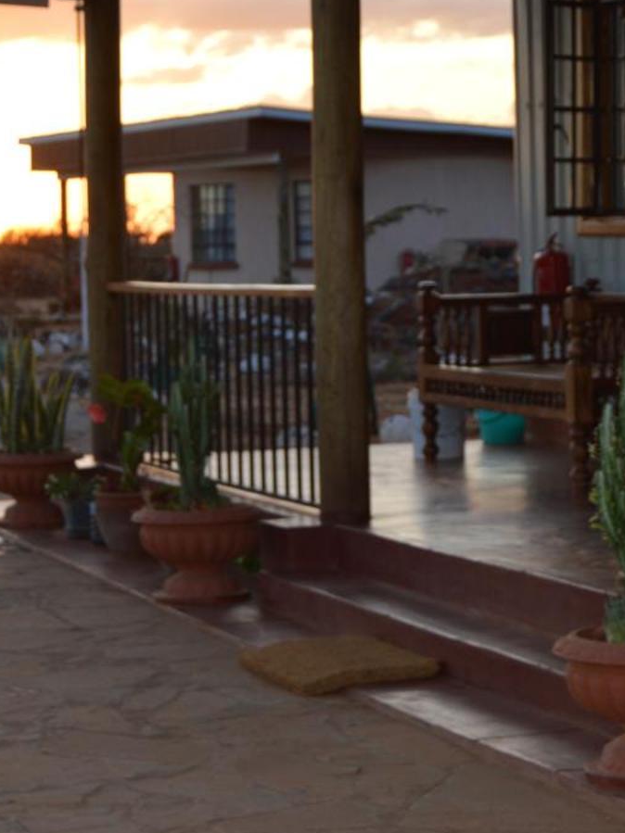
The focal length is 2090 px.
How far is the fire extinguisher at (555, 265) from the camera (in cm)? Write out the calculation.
Endpoints: (552, 234), (552, 296)
Physical size ≈ 32.3 cm
Apparent size = 296 − 234 = 62 px
Distance = focal length × physical size / apparent size = 2090 × 32.3 / 62 = 1088.8 cm
